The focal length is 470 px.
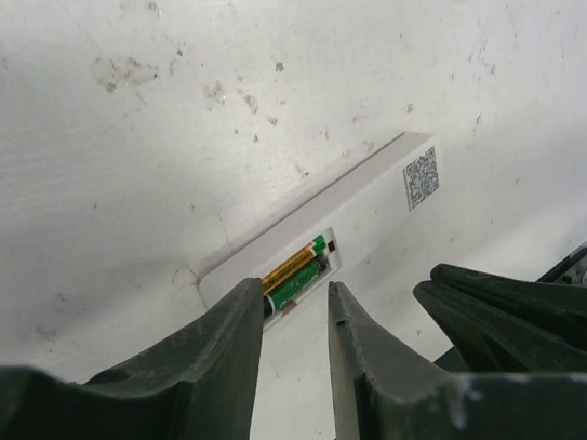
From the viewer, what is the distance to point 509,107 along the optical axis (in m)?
0.33

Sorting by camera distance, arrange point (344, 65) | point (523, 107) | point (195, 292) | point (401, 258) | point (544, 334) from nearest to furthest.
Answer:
point (544, 334), point (195, 292), point (344, 65), point (401, 258), point (523, 107)

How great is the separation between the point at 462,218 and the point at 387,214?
0.12 m

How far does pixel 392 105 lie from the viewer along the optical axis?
251mm

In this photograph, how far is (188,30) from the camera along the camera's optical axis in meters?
0.17

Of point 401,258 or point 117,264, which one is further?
point 401,258

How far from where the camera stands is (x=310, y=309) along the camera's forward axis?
245mm

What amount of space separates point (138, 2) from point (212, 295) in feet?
0.36

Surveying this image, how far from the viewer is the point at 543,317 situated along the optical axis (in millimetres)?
170

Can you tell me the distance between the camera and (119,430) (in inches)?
1.81

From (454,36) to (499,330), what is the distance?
0.18m

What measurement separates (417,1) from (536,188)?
231 millimetres

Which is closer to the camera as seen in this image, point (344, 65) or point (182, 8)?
point (182, 8)

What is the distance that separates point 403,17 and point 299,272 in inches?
5.60

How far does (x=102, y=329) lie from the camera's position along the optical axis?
173mm

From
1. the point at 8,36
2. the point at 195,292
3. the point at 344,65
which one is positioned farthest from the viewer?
the point at 344,65

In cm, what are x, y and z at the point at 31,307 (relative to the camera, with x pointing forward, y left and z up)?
(15.6, 8.6, -2.9)

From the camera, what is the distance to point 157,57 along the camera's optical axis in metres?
0.17

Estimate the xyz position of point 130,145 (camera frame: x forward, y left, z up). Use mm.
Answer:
(166, 57, 26)

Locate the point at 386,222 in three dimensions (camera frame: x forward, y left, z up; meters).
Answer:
(0.236, -0.047, -0.001)

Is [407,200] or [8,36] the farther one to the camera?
[407,200]

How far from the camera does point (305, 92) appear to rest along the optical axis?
21.0cm

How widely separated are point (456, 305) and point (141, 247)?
125mm
